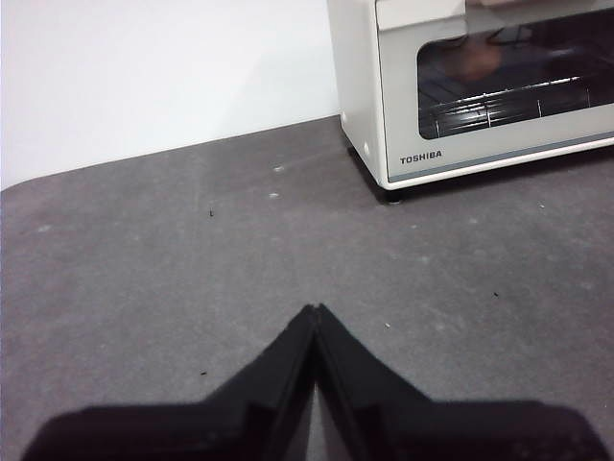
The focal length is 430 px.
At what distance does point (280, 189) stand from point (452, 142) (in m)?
0.215

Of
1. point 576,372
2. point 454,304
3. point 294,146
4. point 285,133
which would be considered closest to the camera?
point 576,372

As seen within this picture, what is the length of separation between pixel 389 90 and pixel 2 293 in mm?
426

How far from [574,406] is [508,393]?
33 millimetres

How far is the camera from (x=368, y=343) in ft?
1.002

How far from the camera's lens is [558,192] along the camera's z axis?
0.428 metres

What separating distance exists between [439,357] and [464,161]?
0.734ft

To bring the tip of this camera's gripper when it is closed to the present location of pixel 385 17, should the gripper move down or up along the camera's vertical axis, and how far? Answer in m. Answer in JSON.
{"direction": "up", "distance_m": 0.201}

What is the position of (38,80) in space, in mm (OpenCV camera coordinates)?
(-410, -225, 651)

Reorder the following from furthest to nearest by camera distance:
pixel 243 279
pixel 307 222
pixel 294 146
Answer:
pixel 294 146 > pixel 307 222 > pixel 243 279

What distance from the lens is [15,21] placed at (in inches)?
23.98

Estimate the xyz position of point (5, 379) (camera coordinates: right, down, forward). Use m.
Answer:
(-0.236, 0.114, 0.332)

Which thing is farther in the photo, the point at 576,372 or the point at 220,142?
the point at 220,142

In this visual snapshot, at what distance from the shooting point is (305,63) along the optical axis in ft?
2.346

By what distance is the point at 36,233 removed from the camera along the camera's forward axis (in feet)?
1.779

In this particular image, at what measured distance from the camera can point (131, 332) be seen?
0.356m

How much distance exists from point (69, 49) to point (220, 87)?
8.63 inches

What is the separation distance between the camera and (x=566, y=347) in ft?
0.904

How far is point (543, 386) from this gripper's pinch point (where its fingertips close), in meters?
0.197

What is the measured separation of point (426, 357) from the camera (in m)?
0.287

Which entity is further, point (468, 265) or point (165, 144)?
point (165, 144)

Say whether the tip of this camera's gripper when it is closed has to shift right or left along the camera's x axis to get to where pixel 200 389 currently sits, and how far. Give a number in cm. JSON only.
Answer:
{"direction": "left", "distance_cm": 7.7}

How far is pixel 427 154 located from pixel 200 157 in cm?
38.9

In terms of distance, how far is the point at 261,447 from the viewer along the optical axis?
64mm

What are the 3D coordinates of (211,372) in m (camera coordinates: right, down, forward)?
(-0.072, 0.099, 0.306)

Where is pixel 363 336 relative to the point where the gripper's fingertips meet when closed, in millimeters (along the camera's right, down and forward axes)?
(34, 46, 188)

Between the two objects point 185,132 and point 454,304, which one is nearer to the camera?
point 454,304
